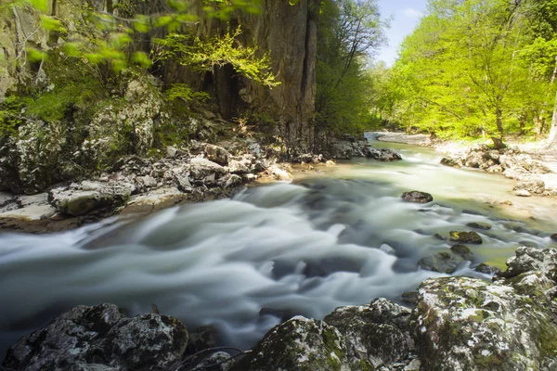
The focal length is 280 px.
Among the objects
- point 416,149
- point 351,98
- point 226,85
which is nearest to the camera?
point 226,85

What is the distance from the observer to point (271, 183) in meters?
9.81

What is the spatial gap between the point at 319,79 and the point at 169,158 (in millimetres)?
11878

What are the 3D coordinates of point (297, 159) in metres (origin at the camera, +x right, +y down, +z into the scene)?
(0.97, -1.34, 14.22)

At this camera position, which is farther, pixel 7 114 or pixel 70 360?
pixel 7 114

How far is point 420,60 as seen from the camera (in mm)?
19594

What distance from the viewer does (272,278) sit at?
15.9 ft

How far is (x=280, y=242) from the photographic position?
6023mm

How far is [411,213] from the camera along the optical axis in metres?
7.84

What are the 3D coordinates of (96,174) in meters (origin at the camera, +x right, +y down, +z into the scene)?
(-4.62, -0.27, 7.09)

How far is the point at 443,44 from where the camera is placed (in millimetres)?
16781

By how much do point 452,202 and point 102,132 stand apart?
1034 centimetres

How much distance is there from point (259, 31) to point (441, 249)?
35.6 ft

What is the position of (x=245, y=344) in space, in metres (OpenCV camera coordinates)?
(-0.40, 1.94, 3.41)

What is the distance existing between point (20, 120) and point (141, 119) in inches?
107

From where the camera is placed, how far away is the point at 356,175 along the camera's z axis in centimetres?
1252

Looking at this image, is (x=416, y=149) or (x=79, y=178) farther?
(x=416, y=149)

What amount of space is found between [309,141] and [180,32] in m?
8.54

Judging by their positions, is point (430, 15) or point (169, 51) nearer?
point (169, 51)

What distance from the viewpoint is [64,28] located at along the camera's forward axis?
21.7 ft

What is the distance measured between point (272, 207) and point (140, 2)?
25.3 ft

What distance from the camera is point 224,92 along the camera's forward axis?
506 inches

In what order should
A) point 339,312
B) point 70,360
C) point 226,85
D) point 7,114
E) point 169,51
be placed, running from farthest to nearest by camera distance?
point 226,85, point 169,51, point 7,114, point 339,312, point 70,360
